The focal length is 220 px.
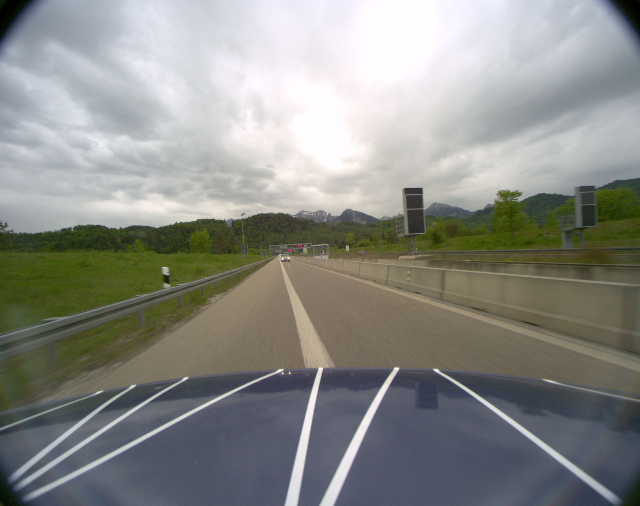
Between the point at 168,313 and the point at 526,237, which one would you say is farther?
the point at 526,237

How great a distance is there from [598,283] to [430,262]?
6853 mm

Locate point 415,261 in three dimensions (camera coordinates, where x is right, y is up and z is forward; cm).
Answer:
(625, -38, 1484)

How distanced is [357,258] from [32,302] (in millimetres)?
22203

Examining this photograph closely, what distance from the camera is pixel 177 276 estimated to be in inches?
638

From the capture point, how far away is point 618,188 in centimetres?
3013

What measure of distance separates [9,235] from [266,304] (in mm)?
25763

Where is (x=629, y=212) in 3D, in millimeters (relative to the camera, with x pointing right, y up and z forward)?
(38333, 5336, 27945)

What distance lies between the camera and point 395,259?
56.1ft

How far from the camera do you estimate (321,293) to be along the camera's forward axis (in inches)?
363

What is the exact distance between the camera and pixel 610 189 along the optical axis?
30.1 meters

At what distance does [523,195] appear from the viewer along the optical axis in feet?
98.6

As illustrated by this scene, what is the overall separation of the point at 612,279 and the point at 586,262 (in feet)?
4.73

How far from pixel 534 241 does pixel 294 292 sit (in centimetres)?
3094

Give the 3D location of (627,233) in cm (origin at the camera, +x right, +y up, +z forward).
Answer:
(2789, 199, 2048)

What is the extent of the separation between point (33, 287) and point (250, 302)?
8813mm

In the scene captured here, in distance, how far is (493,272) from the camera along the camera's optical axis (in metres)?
9.07

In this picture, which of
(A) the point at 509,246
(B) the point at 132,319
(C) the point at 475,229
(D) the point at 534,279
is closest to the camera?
(B) the point at 132,319

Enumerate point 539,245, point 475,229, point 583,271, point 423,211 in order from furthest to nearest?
point 475,229
point 539,245
point 423,211
point 583,271

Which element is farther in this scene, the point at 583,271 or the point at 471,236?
the point at 471,236

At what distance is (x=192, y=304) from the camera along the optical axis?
304 inches

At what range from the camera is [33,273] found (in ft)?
32.7
